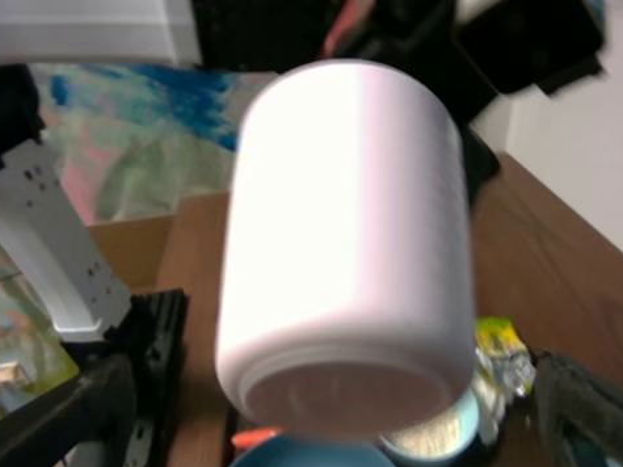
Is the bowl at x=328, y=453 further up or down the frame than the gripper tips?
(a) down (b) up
(a) down

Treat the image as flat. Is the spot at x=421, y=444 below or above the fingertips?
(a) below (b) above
(a) below

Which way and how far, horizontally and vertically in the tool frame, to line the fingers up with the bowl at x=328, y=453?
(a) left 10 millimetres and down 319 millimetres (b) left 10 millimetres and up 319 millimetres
(a) left 10 millimetres and down 319 millimetres

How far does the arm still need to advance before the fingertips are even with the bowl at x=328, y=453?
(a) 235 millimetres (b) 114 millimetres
(a) 235 millimetres

